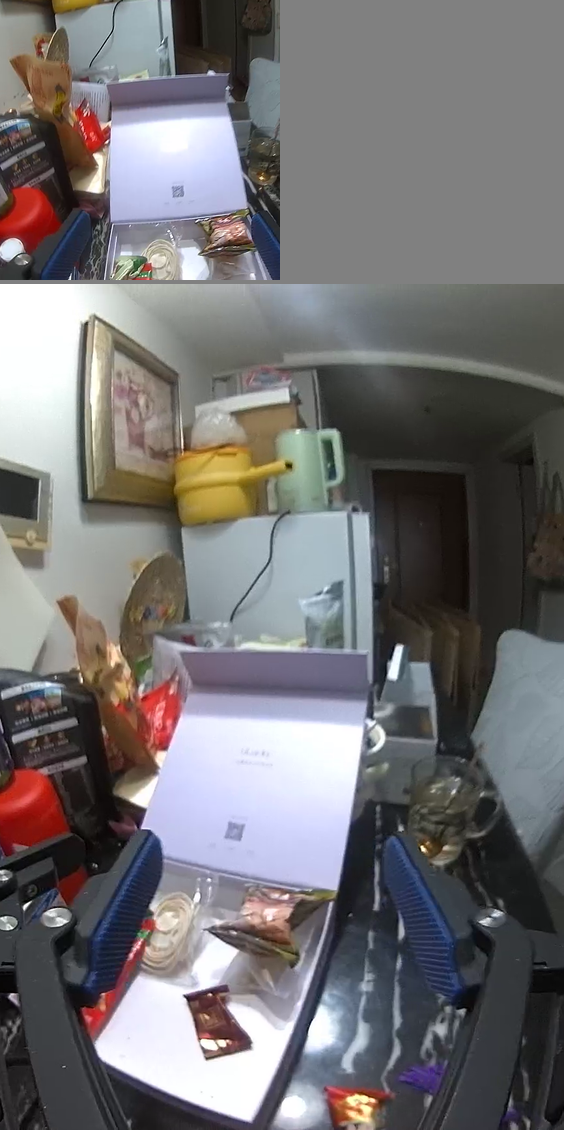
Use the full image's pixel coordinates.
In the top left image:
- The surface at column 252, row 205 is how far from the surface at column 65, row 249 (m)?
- 0.422 meters
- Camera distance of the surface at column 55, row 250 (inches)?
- 3.1 inches
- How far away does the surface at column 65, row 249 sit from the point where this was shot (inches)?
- 3.3 inches
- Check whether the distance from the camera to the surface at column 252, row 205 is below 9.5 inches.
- no
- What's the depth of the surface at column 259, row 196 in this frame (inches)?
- 16.8 inches
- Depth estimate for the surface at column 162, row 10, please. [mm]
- 888 millimeters
